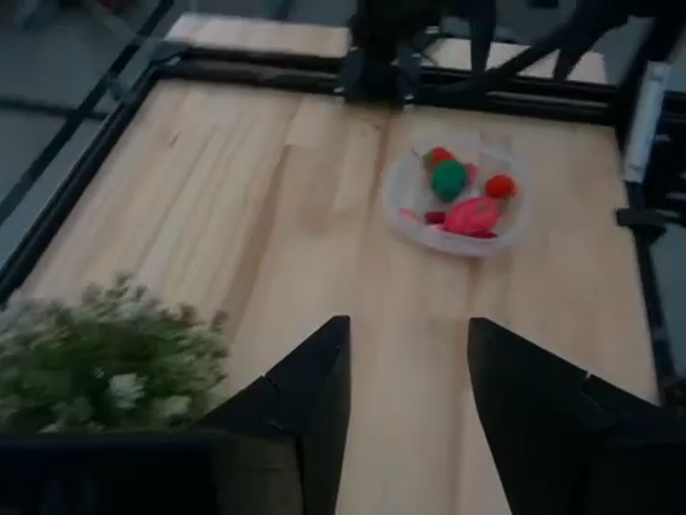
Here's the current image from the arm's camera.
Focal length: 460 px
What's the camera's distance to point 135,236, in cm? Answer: 60.4 cm
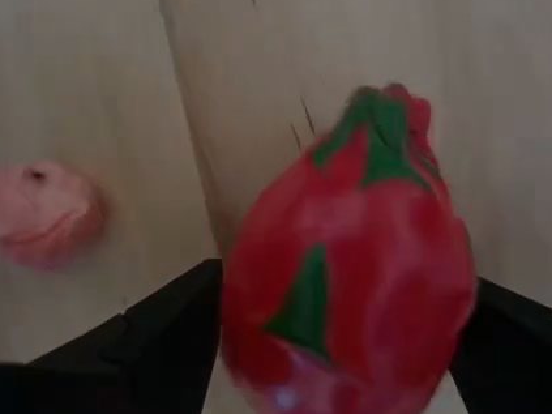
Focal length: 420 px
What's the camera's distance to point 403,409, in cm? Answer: 8.0 cm
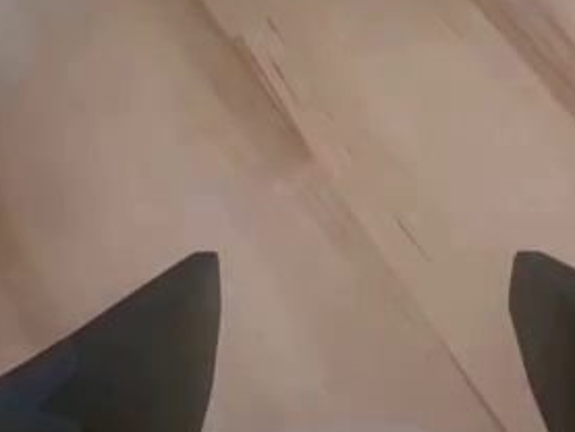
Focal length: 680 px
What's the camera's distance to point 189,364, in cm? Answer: 8.7 cm
